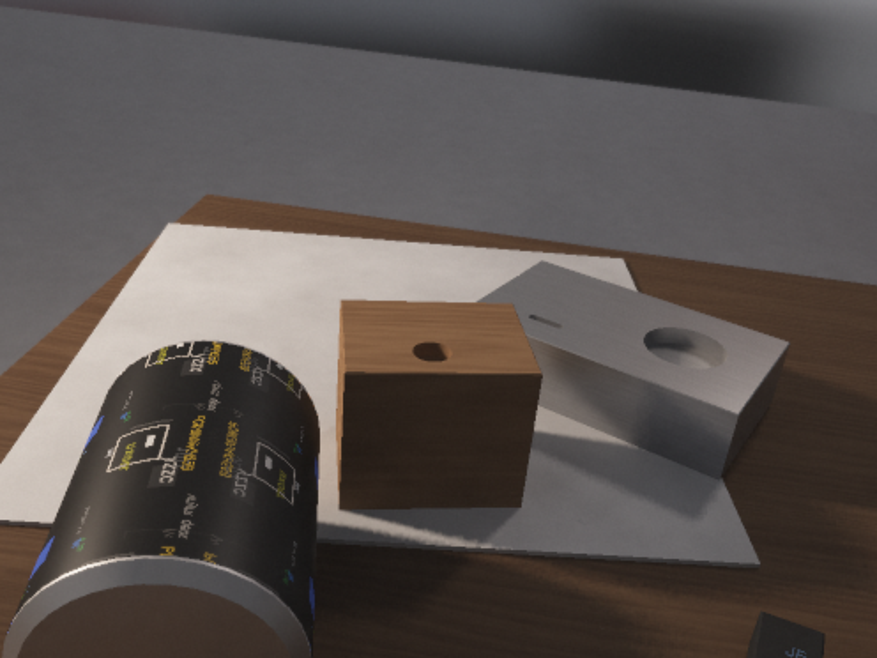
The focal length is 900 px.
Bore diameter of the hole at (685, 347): 4 cm
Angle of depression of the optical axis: 28°
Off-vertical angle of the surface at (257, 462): 57°
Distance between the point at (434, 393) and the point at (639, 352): 12 cm
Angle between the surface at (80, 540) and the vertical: 60°
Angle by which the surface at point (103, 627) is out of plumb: 0°
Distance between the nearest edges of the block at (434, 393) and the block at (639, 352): 3 cm
